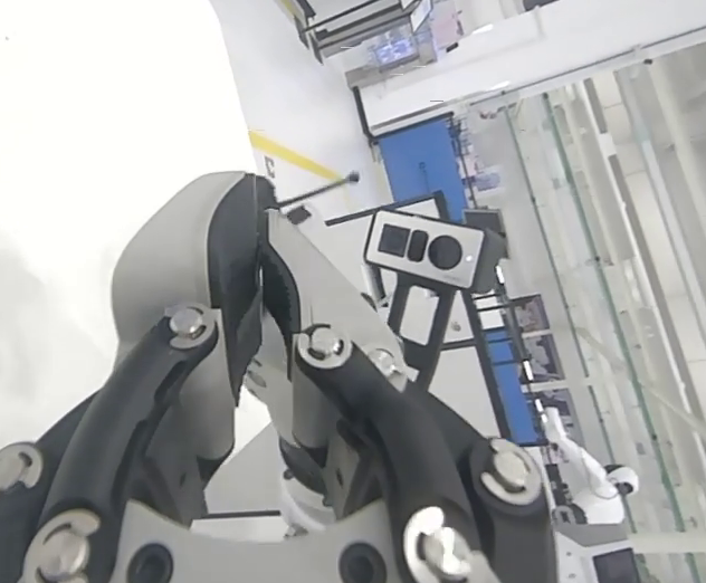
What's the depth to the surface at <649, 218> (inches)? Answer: Approximately 168 in.
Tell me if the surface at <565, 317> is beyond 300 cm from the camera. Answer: Yes.
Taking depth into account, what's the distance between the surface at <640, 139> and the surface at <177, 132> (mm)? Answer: Approximately 4230 mm.
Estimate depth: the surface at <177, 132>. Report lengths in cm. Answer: Approximately 51 cm.
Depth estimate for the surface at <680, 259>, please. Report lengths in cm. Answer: Approximately 413 cm.
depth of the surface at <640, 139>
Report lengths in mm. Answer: Approximately 3993 mm.
